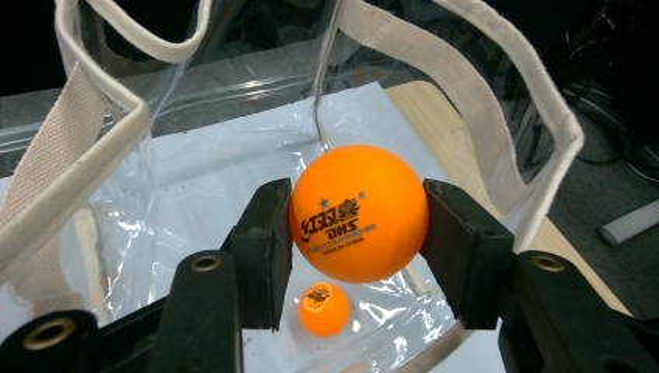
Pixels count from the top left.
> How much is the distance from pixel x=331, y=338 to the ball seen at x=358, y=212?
237 mm
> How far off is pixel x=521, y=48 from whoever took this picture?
175 mm
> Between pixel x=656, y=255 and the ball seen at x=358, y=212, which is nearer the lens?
the ball seen at x=358, y=212
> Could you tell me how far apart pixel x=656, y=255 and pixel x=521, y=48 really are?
1427 mm
